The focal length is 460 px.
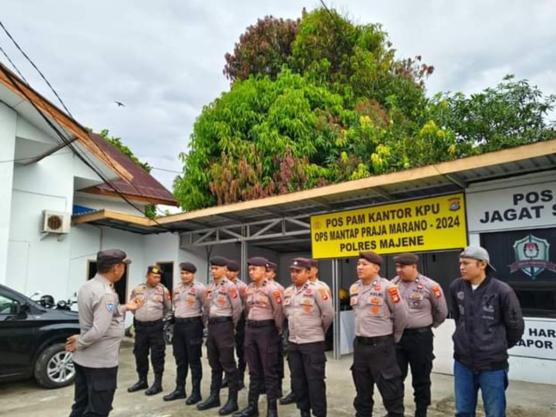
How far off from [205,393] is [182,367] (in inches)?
19.3

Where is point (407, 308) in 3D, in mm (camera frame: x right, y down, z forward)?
(1377, 1058, 4862)

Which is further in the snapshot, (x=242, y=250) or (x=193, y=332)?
(x=242, y=250)

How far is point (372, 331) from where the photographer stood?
13.4 feet

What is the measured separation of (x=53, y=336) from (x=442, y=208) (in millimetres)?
5725

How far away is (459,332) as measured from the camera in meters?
3.53

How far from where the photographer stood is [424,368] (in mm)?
4711

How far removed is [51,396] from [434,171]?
5746 millimetres

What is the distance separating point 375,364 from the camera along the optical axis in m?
4.00

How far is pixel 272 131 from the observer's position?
14.0 metres

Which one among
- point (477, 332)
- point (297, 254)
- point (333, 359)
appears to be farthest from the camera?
point (297, 254)

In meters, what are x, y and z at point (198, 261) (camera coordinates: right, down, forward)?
(-2.03, 1.36, 11.79)

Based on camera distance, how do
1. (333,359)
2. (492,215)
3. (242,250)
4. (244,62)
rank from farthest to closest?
(244,62) → (242,250) → (333,359) → (492,215)

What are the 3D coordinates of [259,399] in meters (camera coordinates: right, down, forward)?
(-0.22, 2.27, 5.49)

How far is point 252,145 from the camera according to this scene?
14166mm

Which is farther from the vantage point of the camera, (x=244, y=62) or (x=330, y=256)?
(x=244, y=62)

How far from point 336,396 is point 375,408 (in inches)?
24.0

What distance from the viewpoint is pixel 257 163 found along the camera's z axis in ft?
45.8

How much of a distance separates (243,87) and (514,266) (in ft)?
36.4

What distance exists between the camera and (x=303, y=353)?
14.7 ft

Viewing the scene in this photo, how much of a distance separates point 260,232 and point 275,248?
3.87 m

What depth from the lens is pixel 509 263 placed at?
6.19 meters

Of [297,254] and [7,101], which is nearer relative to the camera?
[7,101]
